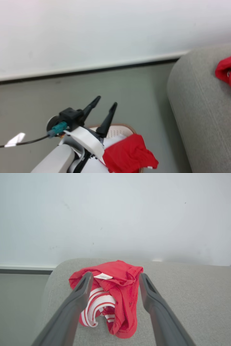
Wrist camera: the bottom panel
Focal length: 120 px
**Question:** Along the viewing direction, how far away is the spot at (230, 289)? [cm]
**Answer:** ~38.2 centimeters

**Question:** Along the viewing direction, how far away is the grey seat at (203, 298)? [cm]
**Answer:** ~33.6 centimeters

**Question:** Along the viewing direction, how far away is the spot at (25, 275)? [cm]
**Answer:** ~68.3 centimeters

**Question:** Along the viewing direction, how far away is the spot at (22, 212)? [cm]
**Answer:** ~47.4 centimeters

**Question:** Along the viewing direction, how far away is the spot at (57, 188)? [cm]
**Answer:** ~43.8 centimeters

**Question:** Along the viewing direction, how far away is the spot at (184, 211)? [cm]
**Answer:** ~53.2 centimeters

